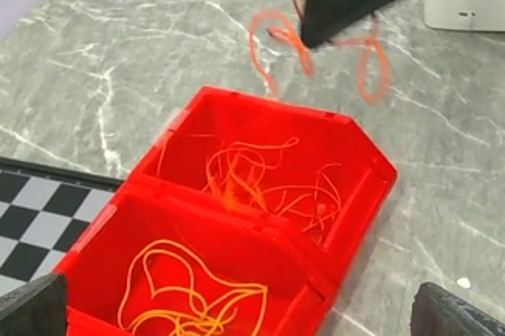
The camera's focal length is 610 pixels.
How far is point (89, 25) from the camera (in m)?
0.775
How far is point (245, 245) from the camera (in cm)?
43.6
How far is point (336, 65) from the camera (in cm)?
64.6
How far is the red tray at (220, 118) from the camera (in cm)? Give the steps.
Real size ≈ 18.1 cm
Opposite edges: (178, 118), (372, 217)
Size in pixels = sqrt((372 - 178)^2 + (217 - 118)^2) = 218 px
Depth = focal length * real size / size in pixels = 610 * 18.1 / 218 = 50.6 cm
